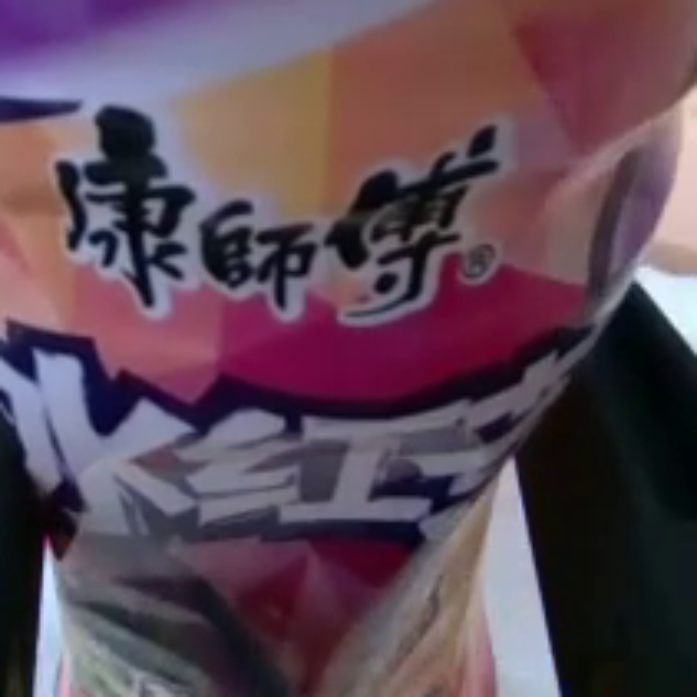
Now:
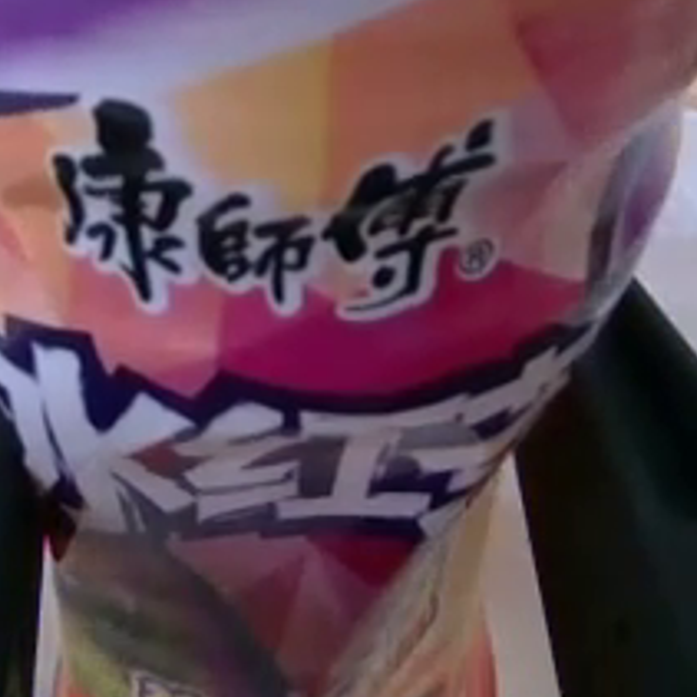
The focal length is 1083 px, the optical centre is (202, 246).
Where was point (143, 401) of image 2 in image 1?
on the gripper
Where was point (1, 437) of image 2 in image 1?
on the gripper
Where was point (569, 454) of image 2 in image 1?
on the gripper
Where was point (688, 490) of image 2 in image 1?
on the gripper
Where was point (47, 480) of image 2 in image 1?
on the gripper
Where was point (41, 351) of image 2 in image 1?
on the gripper
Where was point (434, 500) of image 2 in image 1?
on the gripper
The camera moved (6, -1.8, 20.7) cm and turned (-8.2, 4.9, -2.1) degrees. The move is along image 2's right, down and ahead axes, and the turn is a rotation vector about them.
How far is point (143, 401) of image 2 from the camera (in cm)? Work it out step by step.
In image 1: it moves with the camera, so can't triangulate
Estimated depth ≈ 7.1 cm
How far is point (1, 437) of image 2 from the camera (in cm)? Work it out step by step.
In image 1: it moves with the camera, so can't triangulate
Estimated depth ≈ 8.8 cm
